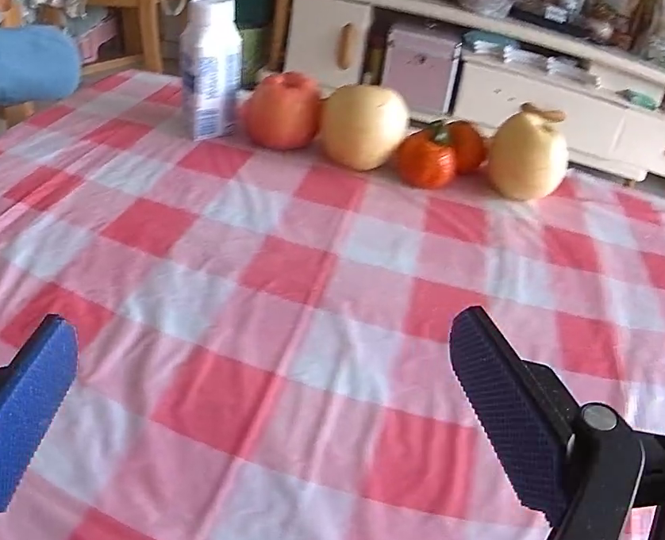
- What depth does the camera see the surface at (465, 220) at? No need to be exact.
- 41 centimeters
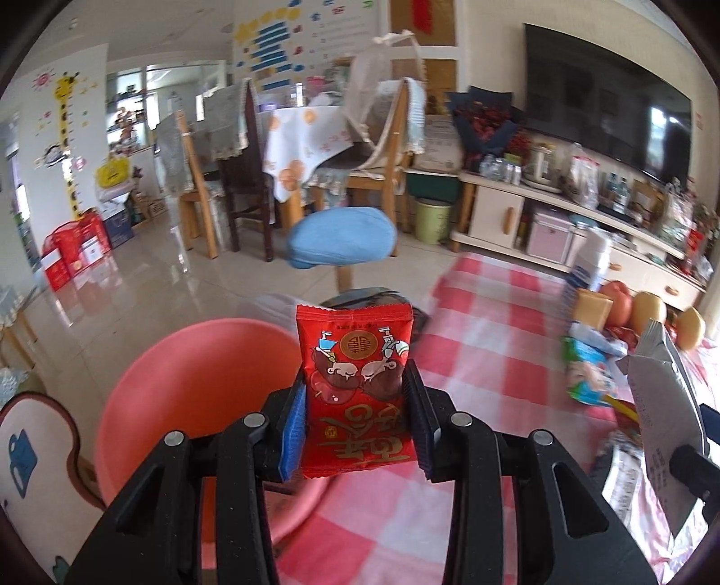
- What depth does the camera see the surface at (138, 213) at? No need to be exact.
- 221 centimeters
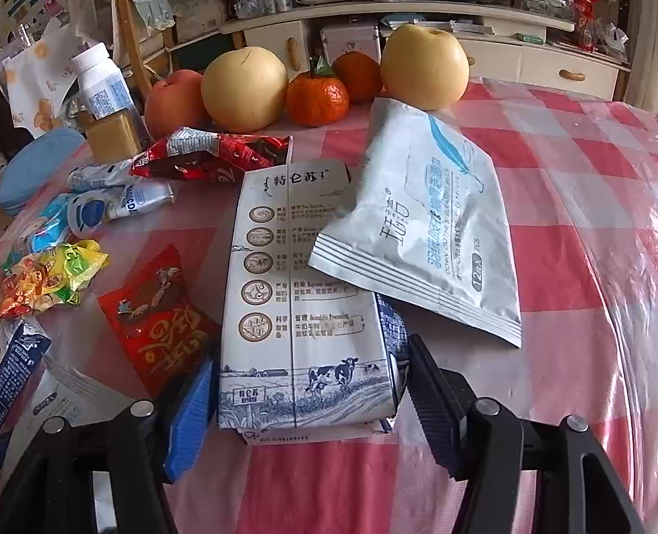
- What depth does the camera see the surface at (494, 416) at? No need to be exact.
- 7 centimeters
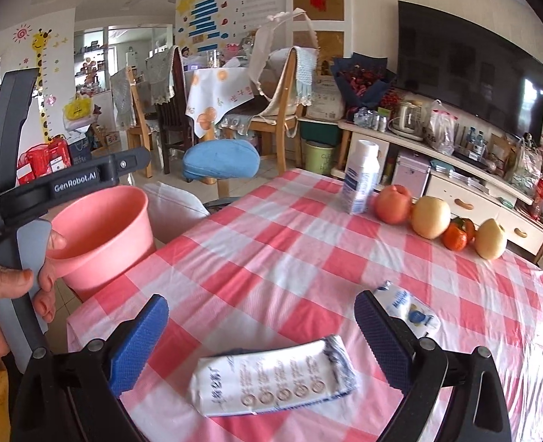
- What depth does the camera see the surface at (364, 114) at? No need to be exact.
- 122 centimeters
